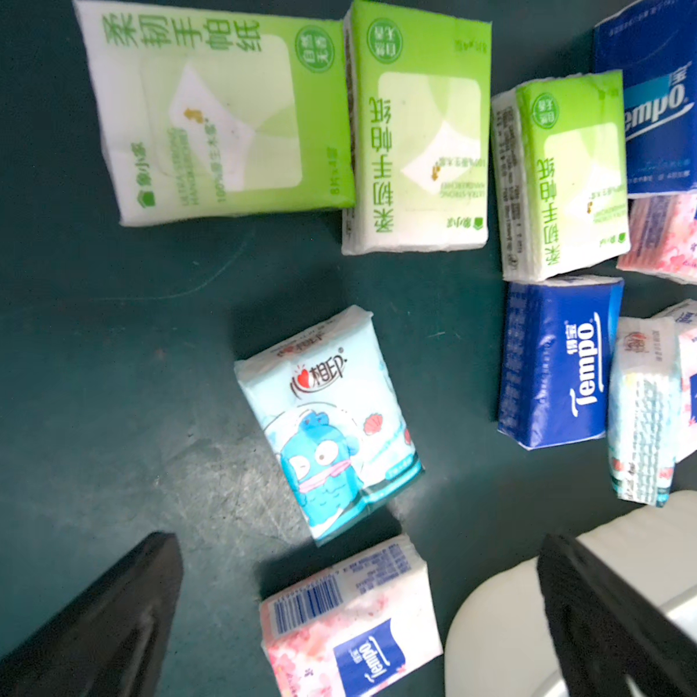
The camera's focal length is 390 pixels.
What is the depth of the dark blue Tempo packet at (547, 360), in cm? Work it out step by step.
Actual size ≈ 4.8 cm
Edges: (503, 357), (610, 366)
Size in pixels = √((610 − 503)² + (366 − 357)²) = 107 px
Depth = focal length × actual size ÷ size in pixels = 390 × 4.8 ÷ 107 = 17.5 cm
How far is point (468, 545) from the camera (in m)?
0.216
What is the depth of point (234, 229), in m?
0.144
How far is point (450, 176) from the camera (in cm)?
13.8
